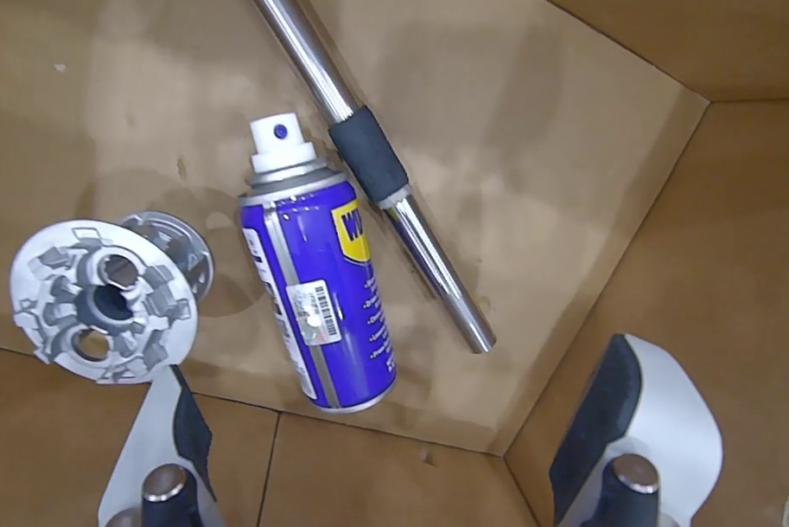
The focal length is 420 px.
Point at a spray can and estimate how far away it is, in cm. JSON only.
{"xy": [320, 288], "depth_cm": 16.1}
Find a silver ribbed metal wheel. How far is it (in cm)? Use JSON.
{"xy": [102, 298], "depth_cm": 13.7}
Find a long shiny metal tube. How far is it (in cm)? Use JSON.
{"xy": [285, 10], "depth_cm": 14.1}
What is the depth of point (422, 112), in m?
0.173
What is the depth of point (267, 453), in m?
0.199
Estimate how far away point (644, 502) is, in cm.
7.0
